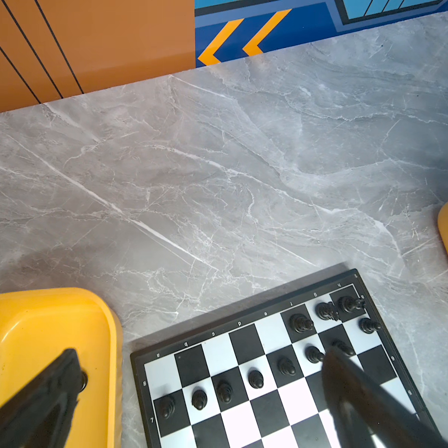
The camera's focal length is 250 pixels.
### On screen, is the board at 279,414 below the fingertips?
yes

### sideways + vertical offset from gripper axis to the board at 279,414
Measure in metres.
right: 0.081, down: 0.193

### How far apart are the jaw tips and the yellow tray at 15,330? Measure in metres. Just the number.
0.300

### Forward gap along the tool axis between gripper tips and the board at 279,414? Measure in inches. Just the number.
3.3

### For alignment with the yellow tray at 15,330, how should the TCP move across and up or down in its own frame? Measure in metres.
left: 0.213, down: 0.150

